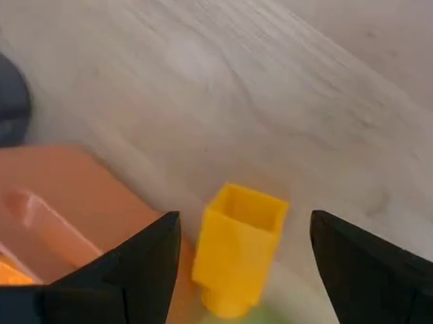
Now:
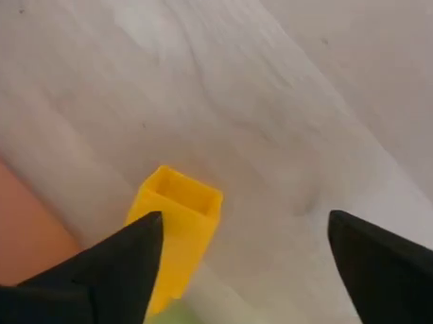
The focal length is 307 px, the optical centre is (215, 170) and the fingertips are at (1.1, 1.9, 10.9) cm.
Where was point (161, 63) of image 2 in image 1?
[210, 91]
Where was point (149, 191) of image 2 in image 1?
[214, 212]
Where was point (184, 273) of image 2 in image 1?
[256, 281]
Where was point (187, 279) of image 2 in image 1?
[260, 286]
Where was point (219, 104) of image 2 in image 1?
[271, 119]
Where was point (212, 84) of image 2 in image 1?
[261, 102]
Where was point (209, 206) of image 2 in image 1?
[274, 217]
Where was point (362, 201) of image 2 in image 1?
out of view
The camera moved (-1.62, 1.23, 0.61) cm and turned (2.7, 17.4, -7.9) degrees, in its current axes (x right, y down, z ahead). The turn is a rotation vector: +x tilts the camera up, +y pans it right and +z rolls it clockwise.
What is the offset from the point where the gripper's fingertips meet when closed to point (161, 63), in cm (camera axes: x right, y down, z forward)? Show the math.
Match in image 1: (210, 91)
Lens distortion: small
Corrected for the turn = (210, 91) rotated by (-2.7, -17.4, 7.9) degrees = (125, 96)
Parallax in x = 125 - 161 = -36 px
Pixels from centre = 125 - 215 = -90 px
Depth = (focal length · move right - pixels from centre · move ahead) / parallax = (307 · (-1.62) - (-90) · 0.61) / (-36) = (-497.34 - (-54.9)) / (-36) = -442.44 / (-36) = 12.3 cm
Right of the camera = (x - centre x) · depth / focal length = (161 - 215) · 12.3 / 307 = -2.2 cm
Down from the camera = (y - centre y) · depth / focal length = (63 - 170) · 12.3 / 307 = -4.3 cm
From the fingertips = (right, down, depth) - fingertips = (-2.2, -4.3, 12.3) - (1.1, 1.9, 10.9) = (-3.3, -6.2, 1.4) cm
Would closing now pinch that exact spot? no
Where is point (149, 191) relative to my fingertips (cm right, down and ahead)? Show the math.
Match in image 1: (214, 212)
Lens distortion: small
Corrected for the turn = (214, 212) rotated by (-2.7, -17.4, 7.9) degrees = (110, 222)
Parallax in x = 110 - 149 = -39 px
Pixels from centre = 110 - 215 = -105 px
Depth = (focal length · move right - pixels from centre · move ahead) / parallax = (307 · (-1.62) - (-105) · 0.61) / (-39) = (-497.34 - (-64.05)) / (-39) = -433.29 / (-39) = 11.1 cm
Right of the camera = (x - centre x) · depth / focal length = (149 - 215) · 11.1 / 307 = -2.4 cm
Down from the camera = (y - centre y) · depth / focal length = (191 - 170) · 11.1 / 307 = 0.8 cm
From the fingertips = (right, down, depth) - fingertips = (-2.4, 0.8, 11.1) - (1.1, 1.9, 10.9) = (-3.5, -1.1, 0.2) cm
Would closing now pinch that exact spot? maybe
